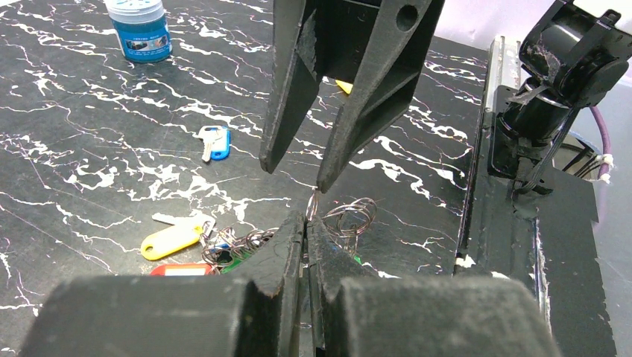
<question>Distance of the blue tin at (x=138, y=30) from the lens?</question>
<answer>393 mm</answer>
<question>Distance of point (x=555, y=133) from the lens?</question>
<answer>380 mm</answer>
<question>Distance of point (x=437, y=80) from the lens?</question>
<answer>481 mm</answer>
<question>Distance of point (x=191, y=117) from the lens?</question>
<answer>365 mm</answer>
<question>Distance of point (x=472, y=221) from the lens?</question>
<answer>316 mm</answer>
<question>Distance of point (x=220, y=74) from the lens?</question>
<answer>426 mm</answer>
